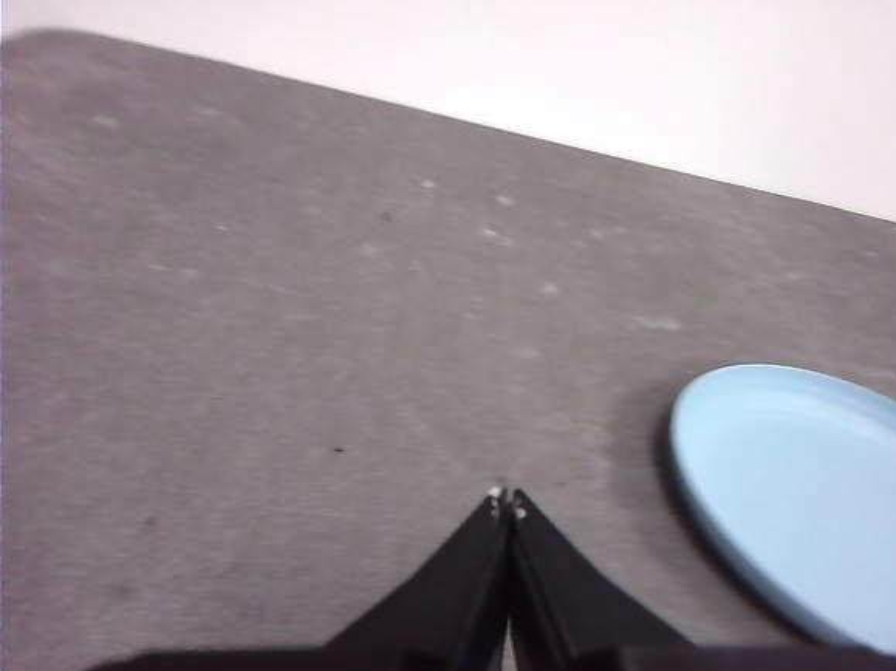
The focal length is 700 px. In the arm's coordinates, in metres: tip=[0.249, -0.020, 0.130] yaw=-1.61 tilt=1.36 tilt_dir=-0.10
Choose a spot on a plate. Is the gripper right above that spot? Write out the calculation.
Plate: pixel (842, 509)
Spot straight below the gripper: below the picture
Error right in the picture ≈ 0.204 m
Error up in the picture ≈ 0.164 m
Picture right, in the arm's axes = (cos(yaw), sin(yaw)) = (cos(-1.61), sin(-1.61)) = (-0.039, -0.999)
Picture up, in the arm's axes = (-sin(yaw), cos(yaw)) = (0.999, -0.039)
Move = error right * picture right + error up * picture up = 0.204 * (-0.039, -0.999) + 0.164 * (0.999, -0.039) = (0.156, -0.210) m
Target = tip + move = (0.249, -0.020) + (0.156, -0.210) = (0.405, -0.230) m
Distance to move = sqrt(0.156^2 + (-0.210)^2) = 0.262 m
Lined up (within 0.02 m)? 0.262 >= 0.02, so no
